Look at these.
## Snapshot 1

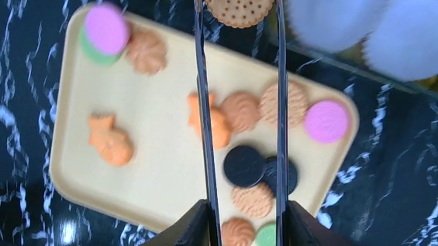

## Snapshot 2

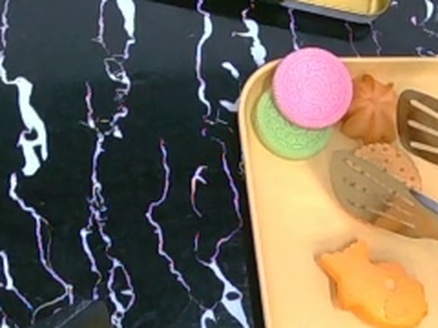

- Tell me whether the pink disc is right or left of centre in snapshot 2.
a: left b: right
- b
